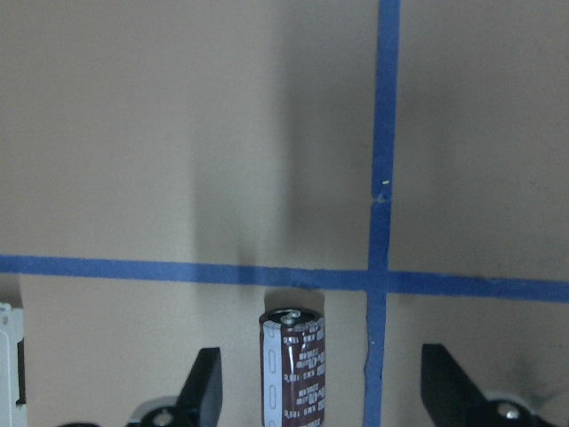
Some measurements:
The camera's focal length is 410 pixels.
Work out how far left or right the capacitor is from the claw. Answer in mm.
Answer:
9 to the left
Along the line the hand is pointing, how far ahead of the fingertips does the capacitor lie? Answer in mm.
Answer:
20
